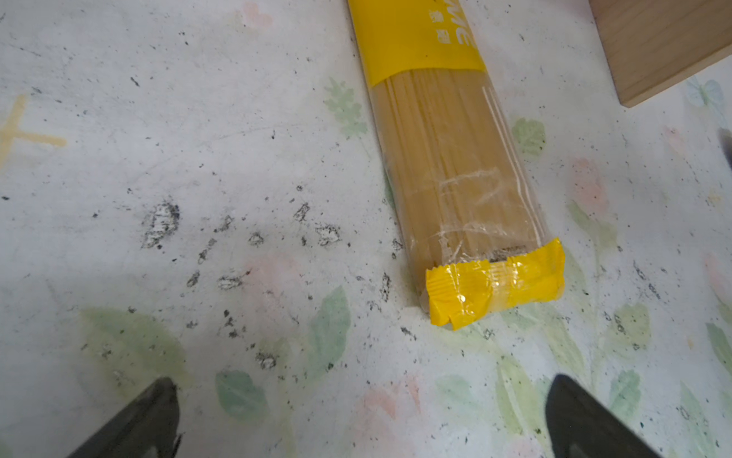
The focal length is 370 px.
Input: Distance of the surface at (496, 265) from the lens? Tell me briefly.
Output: Measured from the camera, the surface at (496, 265) is 17.9cm away.
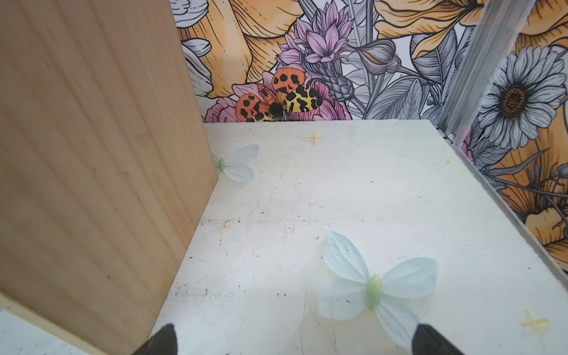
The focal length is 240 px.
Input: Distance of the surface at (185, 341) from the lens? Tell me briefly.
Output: Measured from the camera, the surface at (185, 341) is 17.6cm away.
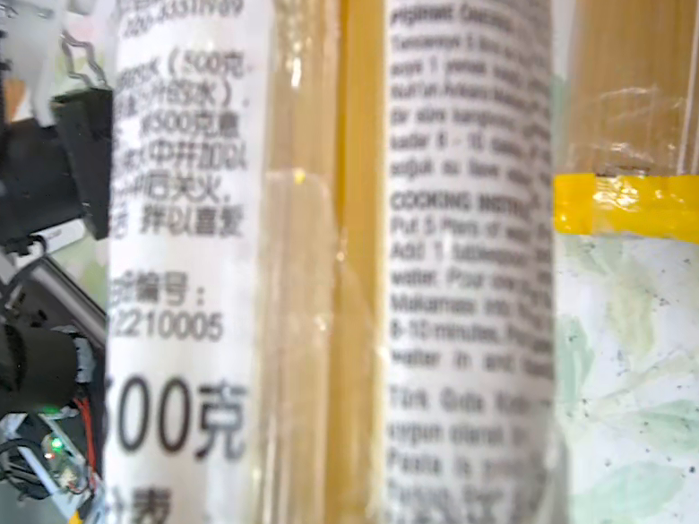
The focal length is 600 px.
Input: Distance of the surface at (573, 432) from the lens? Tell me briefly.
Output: Measured from the camera, the surface at (573, 432) is 32.2cm away.
